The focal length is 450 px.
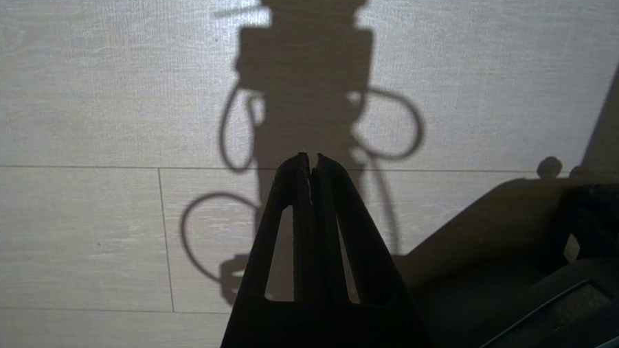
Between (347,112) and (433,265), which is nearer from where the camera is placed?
(347,112)

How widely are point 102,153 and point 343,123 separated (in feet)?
0.84

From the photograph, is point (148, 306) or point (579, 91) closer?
point (579, 91)

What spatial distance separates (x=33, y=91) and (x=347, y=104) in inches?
12.59

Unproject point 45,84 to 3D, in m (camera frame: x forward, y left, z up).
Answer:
(0.435, 0.267, 0.091)

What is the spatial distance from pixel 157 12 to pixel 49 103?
0.492ft

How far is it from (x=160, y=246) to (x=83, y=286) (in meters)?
0.12

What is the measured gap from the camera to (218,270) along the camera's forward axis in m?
0.52

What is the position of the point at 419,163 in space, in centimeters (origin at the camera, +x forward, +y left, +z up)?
(48.9, -11.5, 1.1)

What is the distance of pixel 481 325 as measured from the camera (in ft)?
1.21

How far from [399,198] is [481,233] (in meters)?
0.10

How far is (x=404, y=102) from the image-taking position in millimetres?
465

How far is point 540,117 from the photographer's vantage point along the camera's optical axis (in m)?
0.48

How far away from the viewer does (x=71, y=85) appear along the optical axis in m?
0.44

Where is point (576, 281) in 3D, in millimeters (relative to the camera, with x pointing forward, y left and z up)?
(336, -190, -78)

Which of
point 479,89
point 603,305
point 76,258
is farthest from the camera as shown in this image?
point 76,258

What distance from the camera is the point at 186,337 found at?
0.55m

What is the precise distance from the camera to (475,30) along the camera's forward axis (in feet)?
1.46

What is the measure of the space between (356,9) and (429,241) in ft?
0.87

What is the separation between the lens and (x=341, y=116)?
0.47 meters

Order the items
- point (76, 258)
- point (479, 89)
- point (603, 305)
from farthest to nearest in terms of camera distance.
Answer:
point (76, 258)
point (479, 89)
point (603, 305)

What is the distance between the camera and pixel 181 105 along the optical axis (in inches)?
17.75

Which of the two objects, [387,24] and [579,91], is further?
[579,91]
